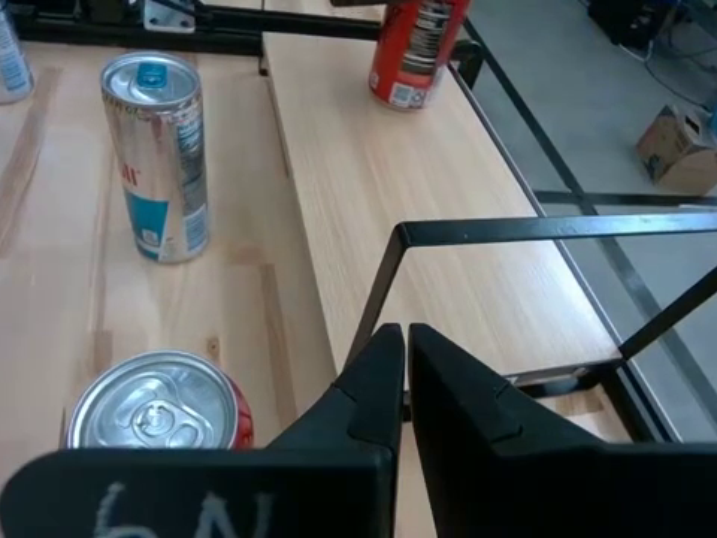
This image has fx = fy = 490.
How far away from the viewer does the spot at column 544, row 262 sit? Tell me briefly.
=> Its depth is about 0.36 meters.
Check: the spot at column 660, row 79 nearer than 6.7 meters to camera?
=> Yes
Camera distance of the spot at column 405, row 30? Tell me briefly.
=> Roughly 0.39 meters from the viewpoint.
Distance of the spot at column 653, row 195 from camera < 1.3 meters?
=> No
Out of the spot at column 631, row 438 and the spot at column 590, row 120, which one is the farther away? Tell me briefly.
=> The spot at column 590, row 120 is the more distant one.
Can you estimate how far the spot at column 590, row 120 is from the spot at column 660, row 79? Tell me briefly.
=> Roughly 0.88 meters.
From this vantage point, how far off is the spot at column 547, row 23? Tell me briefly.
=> Close to 2.99 meters.
